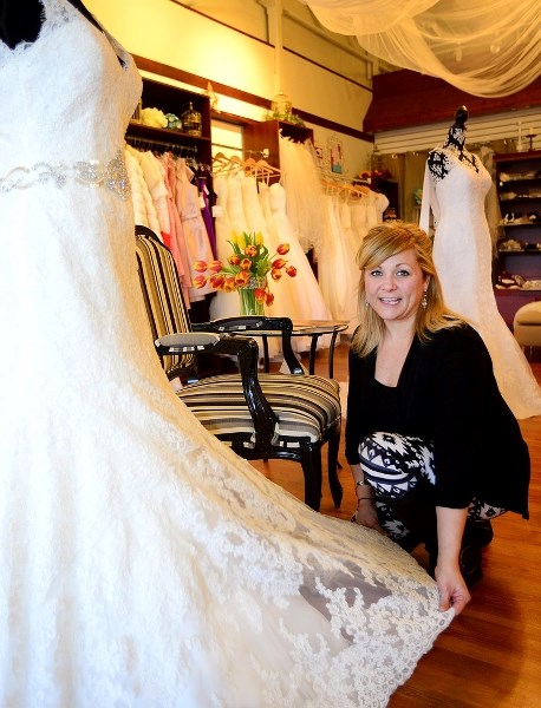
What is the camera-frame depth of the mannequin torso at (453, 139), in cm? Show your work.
Edges: (464, 106), (476, 171)
True size across the line of sight ≈ 36.3 cm
Apparent size = √((476 - 464)² + (171 - 106)²) = 66 px
Focal length ≈ 640 px
Distance = focal length · true size / apparent size = 640 · 36.3 / 66 = 352.0 cm
